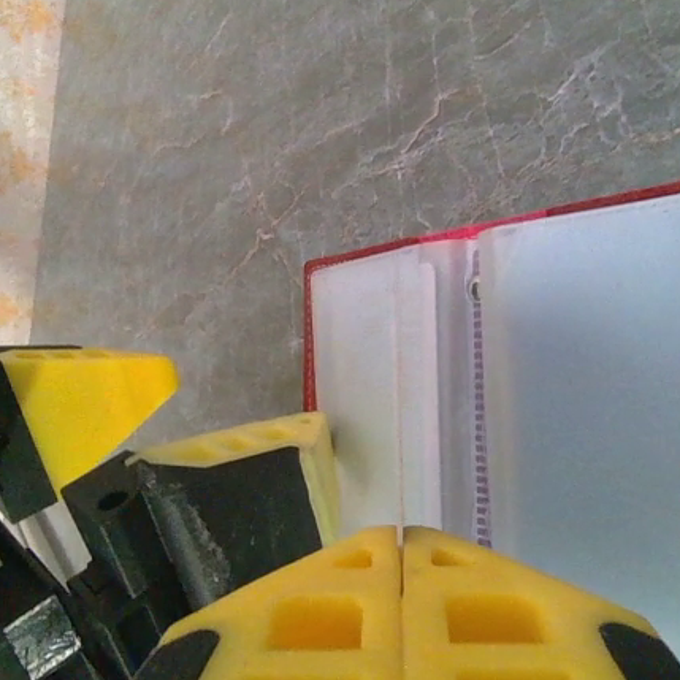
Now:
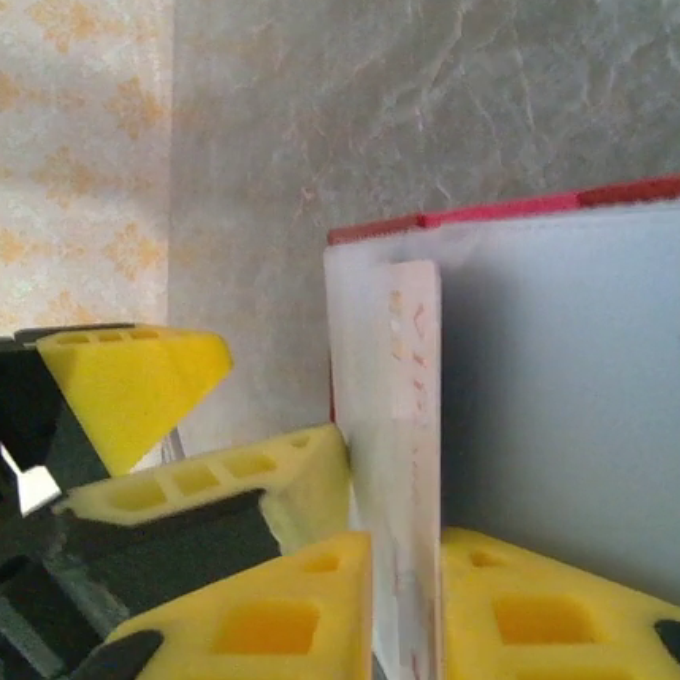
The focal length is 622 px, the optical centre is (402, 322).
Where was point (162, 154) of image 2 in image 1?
[30, 210]
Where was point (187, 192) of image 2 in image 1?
[73, 246]
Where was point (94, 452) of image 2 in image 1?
[48, 468]
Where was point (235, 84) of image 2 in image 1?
[161, 144]
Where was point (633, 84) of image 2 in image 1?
[576, 149]
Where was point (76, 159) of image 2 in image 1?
out of view
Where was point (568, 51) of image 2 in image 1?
[528, 129]
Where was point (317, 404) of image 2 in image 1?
[276, 413]
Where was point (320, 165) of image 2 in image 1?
[283, 210]
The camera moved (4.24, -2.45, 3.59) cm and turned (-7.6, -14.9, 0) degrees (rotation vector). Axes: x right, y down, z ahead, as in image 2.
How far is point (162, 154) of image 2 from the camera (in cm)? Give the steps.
In image 1: (30, 210)
Lens distortion: small
Corrected for the turn = (30, 210) rotated by (7.6, 14.9, 0) degrees = (216, 139)
Shift in x = 216 - 162 = 54 px
Pixels from centre = 216 - 402 = -186 px
Depth = (focal length × move right - pixels from centre × move ahead) / shift = (622 × 4.24 - (-186) × 3.59) / 54 = (2637.28 - (-667.74)) / 54 = 3305.02 / 54 = 61.2 cm
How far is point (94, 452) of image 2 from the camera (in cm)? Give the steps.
In image 1: (48, 468)
Lens distortion: small
Corrected for the turn = (48, 468) rotated by (7.6, 14.9, 0) degrees = (243, 373)
Shift in x = 243 - 94 = 149 px
Pixels from centre = 243 - 402 = -159 px
Depth = (focal length × move right - pixels from centre × move ahead) / shift = (622 × 4.24 - (-159) × 3.59) / 149 = (2637.28 - (-570.81)) / 149 = 3208.09 / 149 = 21.5 cm
